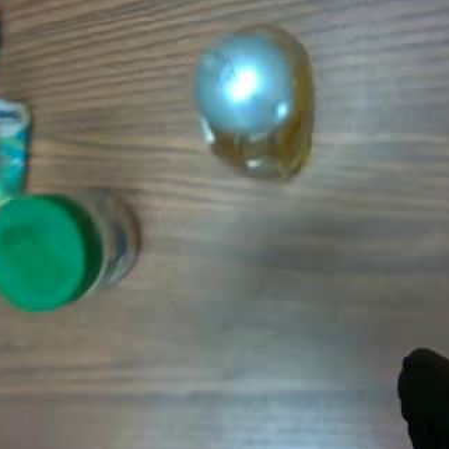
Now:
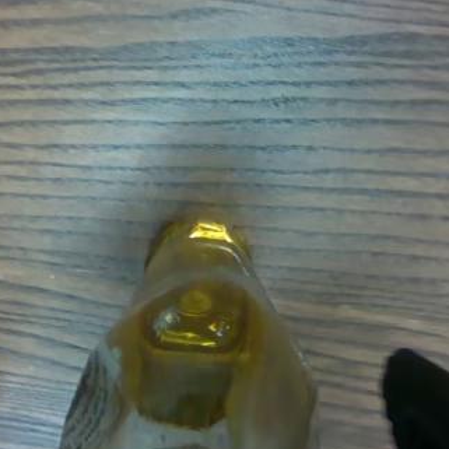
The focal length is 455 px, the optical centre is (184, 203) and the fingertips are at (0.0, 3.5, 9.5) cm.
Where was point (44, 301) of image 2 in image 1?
[175, 156]
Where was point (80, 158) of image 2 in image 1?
[193, 59]
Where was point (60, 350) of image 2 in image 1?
[187, 188]
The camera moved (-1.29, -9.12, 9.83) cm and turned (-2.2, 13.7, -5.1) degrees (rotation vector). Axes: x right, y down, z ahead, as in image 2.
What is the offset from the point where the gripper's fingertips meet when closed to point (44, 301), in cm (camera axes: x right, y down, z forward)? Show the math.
In image 1: (175, 156)
Lens distortion: small
Without the rotation = (175, 156) rotated by (2.2, -13.7, 5.1) degrees = (69, 131)
Shift in y = 131 − 301 = -170 px
Pixels from centre = 131 − 203 = -72 px
Depth = (focal length × move down − pixels from centre × move ahead) ÷ shift = (455 × (-9.12) − (-72) × 9.83) ÷ (-170) = (-4149.6 − (-707.76)) ÷ (-170) = -3441.84 ÷ (-170) = 20.2 cm
Right of the camera = (x − centre x) × depth ÷ focal length = (44 − 184) × 20.2 ÷ 455 = -6.2 cm
Down from the camera = (y − centre y) × depth ÷ focal length = (301 − 203) × 20.2 ÷ 455 = 4.4 cm
Offset = (right, down, depth) − fingertips = (-6.2, 4.4, 20.2) − (0.0, 3.5, 9.5) = (-6.2, 0.9, 10.7) cm
Between the fingers? no
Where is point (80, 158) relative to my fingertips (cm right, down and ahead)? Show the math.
In image 1: (193, 59)
Lens distortion: small
Without the rotation = (193, 59) rotated by (2.2, -13.7, 5.1) degrees = (96, 33)
Shift in y = 33 − 158 = -125 px
Pixels from centre = 33 − 203 = -170 px
Depth = (focal length × move down − pixels from centre × move ahead) ÷ shift = (455 × (-9.12) − (-170) × 9.83) ÷ (-125) = (-4149.6 − (-1671.1)) ÷ (-125) = -2478.5 ÷ (-125) = 19.8 cm
Right of the camera = (x − centre x) × depth ÷ focal length = (80 − 184) × 19.8 ÷ 455 = -4.5 cm
Down from the camera = (y − centre y) × depth ÷ focal length = (158 − 203) × 19.8 ÷ 455 = -2.0 cm
Offset = (right, down, depth) − fingertips = (-4.5, -2.0, 19.8) − (0.0, 3.5, 9.5) = (-4.5, -5.5, 10.3) cm
Between the fingers? no
